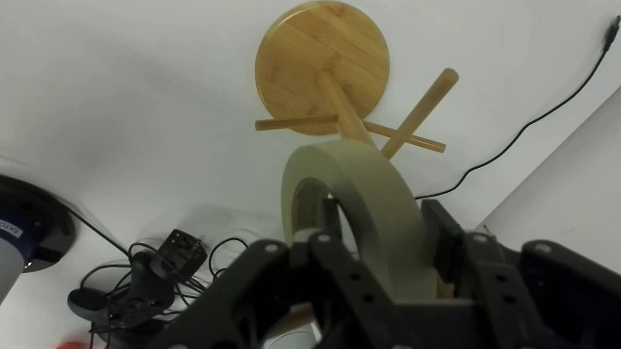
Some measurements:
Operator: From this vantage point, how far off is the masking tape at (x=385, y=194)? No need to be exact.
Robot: About 16 centimetres from the camera.
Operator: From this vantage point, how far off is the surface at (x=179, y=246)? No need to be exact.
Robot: About 51 centimetres from the camera.
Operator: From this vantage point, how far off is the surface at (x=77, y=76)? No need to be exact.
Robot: About 39 centimetres from the camera.
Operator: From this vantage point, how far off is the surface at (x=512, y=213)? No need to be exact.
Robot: About 64 centimetres from the camera.
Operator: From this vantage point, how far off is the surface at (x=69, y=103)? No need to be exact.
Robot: About 41 centimetres from the camera.
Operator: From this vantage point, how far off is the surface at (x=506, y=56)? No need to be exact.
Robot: About 47 centimetres from the camera.
